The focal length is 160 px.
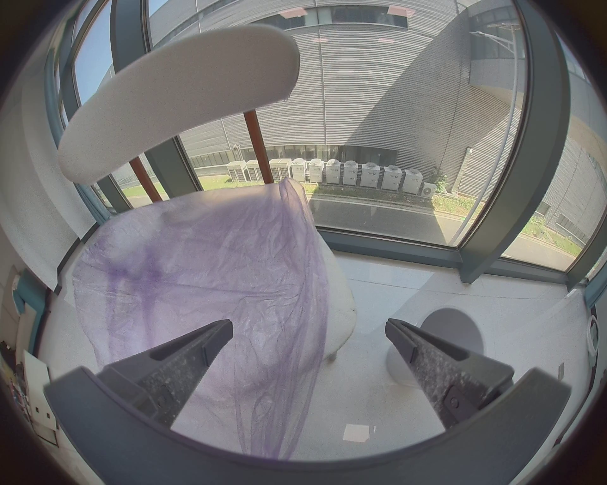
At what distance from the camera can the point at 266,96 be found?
0.200 m

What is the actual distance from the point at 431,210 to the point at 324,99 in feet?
1.832

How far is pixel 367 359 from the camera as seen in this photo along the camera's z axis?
45.4cm

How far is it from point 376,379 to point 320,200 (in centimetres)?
70.3

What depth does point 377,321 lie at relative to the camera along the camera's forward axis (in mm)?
531

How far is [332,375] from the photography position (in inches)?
17.11

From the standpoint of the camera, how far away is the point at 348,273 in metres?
0.680

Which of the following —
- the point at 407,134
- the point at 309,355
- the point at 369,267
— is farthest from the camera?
the point at 369,267

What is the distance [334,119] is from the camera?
43.6cm

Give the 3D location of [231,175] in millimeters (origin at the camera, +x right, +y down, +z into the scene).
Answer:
(-333, -311, 689)

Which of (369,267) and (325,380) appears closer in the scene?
(325,380)

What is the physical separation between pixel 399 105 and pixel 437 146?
178 mm

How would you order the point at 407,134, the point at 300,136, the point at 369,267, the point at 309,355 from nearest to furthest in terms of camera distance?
the point at 309,355, the point at 407,134, the point at 300,136, the point at 369,267

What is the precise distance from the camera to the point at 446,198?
0.486 metres

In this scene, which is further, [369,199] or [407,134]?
[369,199]

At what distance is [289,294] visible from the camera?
7.48 inches

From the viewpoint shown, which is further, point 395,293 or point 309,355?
point 395,293

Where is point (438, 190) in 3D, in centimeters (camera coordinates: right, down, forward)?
(49.4, -19.3, 48.1)

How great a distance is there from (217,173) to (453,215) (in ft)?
3.499

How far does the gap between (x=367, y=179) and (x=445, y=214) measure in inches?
14.13

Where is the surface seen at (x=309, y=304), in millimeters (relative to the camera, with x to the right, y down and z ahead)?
(7, 69, 176)

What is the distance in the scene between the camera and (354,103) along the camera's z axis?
1.247ft

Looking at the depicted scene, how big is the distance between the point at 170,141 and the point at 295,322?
2.816ft
